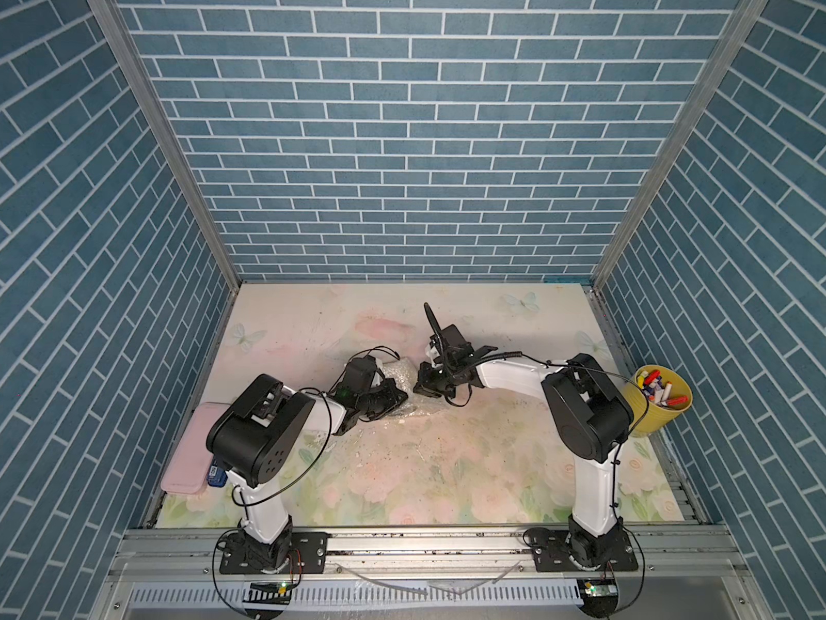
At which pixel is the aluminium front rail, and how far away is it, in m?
(141, 552), 0.761 m
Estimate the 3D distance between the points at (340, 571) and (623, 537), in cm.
57.1
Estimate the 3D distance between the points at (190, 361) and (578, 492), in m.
0.964
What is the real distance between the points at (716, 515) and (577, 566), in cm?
34.5
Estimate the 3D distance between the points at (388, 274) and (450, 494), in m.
0.694
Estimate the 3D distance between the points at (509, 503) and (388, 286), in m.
0.712
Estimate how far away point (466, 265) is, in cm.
122.7
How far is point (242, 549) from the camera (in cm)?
75.1
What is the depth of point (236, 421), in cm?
50.9
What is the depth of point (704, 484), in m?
0.841
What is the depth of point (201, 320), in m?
1.075
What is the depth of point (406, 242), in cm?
114.9
